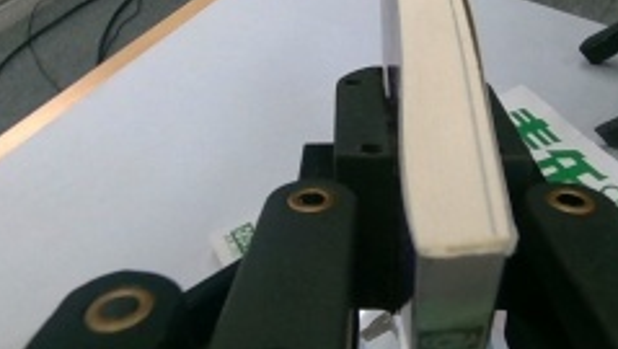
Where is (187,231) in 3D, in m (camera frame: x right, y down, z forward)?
(-0.079, 0.037, 0.389)

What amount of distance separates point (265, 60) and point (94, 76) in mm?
151

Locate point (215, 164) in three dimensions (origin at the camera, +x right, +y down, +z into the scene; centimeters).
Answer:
(-6.7, -0.8, 42.2)

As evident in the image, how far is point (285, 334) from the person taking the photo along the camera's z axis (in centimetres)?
5.6

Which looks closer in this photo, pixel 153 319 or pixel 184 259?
pixel 153 319

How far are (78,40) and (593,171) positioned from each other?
155.6 centimetres

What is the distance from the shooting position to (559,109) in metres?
0.422

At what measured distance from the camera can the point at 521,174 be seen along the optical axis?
0.264 ft

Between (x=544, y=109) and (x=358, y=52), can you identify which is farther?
(x=358, y=52)

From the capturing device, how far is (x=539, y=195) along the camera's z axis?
2.99 inches

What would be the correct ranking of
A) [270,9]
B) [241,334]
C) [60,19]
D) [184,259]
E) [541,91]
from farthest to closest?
[60,19] → [270,9] → [541,91] → [184,259] → [241,334]

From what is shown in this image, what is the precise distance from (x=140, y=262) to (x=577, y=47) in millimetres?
390

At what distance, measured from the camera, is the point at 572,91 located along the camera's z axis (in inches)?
17.02

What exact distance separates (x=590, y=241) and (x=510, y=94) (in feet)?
1.226

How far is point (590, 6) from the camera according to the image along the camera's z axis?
1.519 metres

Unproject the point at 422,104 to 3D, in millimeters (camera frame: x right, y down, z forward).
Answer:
(14, -9, 69)

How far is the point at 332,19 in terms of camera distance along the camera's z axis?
51.7cm

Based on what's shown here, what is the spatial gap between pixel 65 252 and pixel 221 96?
0.530 feet

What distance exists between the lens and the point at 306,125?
437 mm

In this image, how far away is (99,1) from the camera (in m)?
1.730

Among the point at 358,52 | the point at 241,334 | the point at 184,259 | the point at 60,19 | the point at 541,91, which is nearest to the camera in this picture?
the point at 241,334

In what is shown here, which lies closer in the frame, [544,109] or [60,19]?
[544,109]

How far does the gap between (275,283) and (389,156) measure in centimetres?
2.9
